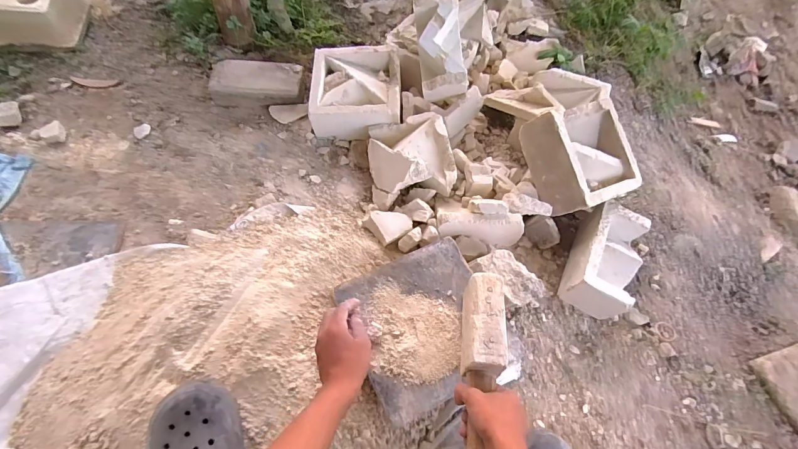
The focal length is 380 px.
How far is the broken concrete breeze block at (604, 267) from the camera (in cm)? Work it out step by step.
Opposite edges: (625, 208), (589, 315)
Physical size ≈ 22.5 cm
Size in the image = √((625 - 589)² + (315 - 208)²) = 113 px
Depth = focal length × physical size / size in the image = 380 × 22.5 / 113 = 75.7 cm
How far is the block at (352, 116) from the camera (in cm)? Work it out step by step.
Opposite edges: (354, 47), (354, 139)
Physical size ≈ 21.9 cm
Size in the image = 139 - 47 = 92 px
Depth = focal length × physical size / size in the image = 380 × 21.9 / 92 = 90.5 cm
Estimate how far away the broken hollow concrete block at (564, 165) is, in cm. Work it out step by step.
Opposite edges: (549, 111), (587, 209)
Physical size ≈ 22.1 cm
Size in the image = √((587 - 549)² + (209 - 111)²) = 105 px
Depth = focal length × physical size / size in the image = 380 × 22.1 / 105 = 80.0 cm
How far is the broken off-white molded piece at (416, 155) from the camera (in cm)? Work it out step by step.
Opposite edges: (368, 154), (452, 154)
Physical size ≈ 18.2 cm
Size in the image = 452 - 368 = 84 px
Depth = focal length × physical size / size in the image = 380 × 18.2 / 84 = 82.3 cm
